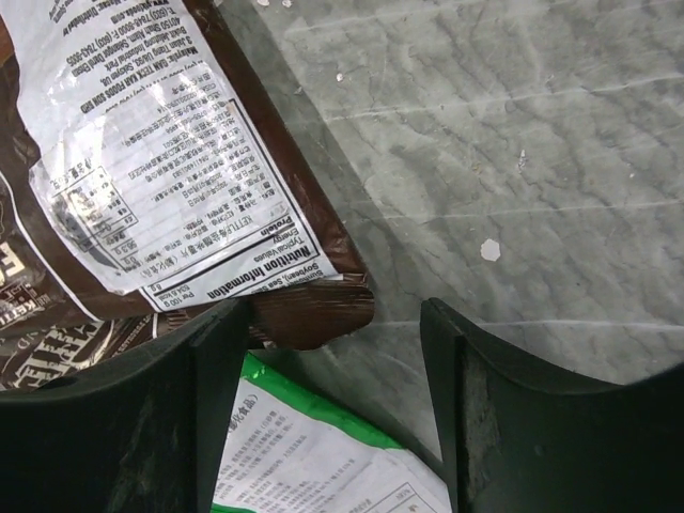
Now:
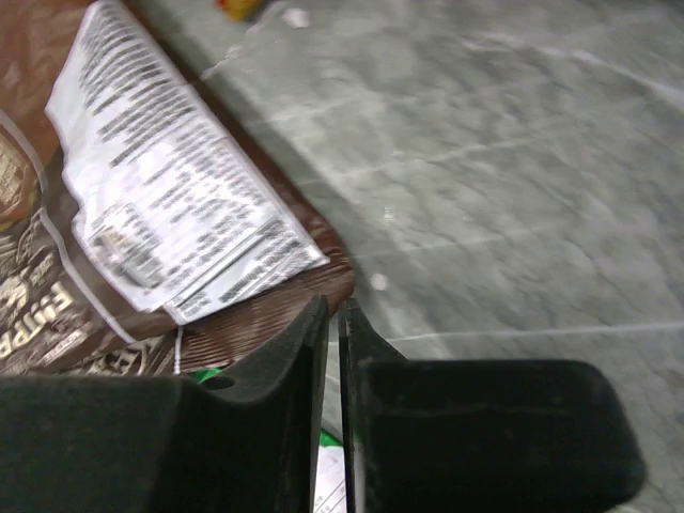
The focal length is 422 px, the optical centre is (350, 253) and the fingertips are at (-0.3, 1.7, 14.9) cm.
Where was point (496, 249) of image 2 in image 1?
[665, 218]
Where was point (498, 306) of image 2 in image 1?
[649, 291]
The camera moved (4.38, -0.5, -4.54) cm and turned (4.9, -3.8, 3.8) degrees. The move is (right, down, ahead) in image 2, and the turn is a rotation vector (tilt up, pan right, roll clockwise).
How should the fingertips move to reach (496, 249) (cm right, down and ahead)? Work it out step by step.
Same point in image 1: (665, 218)
Lens distortion: small
With the camera's turn undone = (665, 218) rotated by (-4.9, 3.8, -3.8) degrees = (707, 231)
Shift in x = 707 - 496 = 211 px
Pixels from centre = 707 - 350 = 357 px
Depth = (focal length * move right - pixels from centre * move ahead) / shift = (422 * 4.38 - 357 * (-4.54)) / 211 = (1848.36 - (-1620.78)) / 211 = 3469.14 / 211 = 16.4 cm
Right of the camera = (x - centre x) * depth / focal length = (496 - 350) * 16.4 / 422 = 5.7 cm
Down from the camera = (y - centre y) * depth / focal length = (249 - 253) * 16.4 / 422 = -0.2 cm
From the fingertips = (right, down, depth) - fingertips = (5.7, -0.2, 16.4) - (-0.3, 1.7, 14.9) = (6.0, -1.9, 1.5) cm
Would closing now pinch that exact spot? no
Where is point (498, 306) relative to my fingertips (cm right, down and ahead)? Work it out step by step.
Same point in image 1: (649, 291)
Lens distortion: small
With the camera's turn undone = (649, 291) rotated by (-4.9, 3.8, -3.8) degrees = (700, 308)
Shift in x = 700 - 498 = 202 px
Pixels from centre = 700 - 350 = 350 px
Depth = (focal length * move right - pixels from centre * move ahead) / shift = (422 * 4.38 - 350 * (-4.54)) / 202 = (1848.36 - (-1589)) / 202 = 3437.36 / 202 = 17.0 cm
Right of the camera = (x - centre x) * depth / focal length = (498 - 350) * 17.0 / 422 = 6.0 cm
Down from the camera = (y - centre y) * depth / focal length = (306 - 253) * 17.0 / 422 = 2.1 cm
From the fingertips = (right, down, depth) - fingertips = (6.0, 2.1, 17.0) - (-0.3, 1.7, 14.9) = (6.3, 0.4, 2.1) cm
Would closing now pinch that exact spot? no
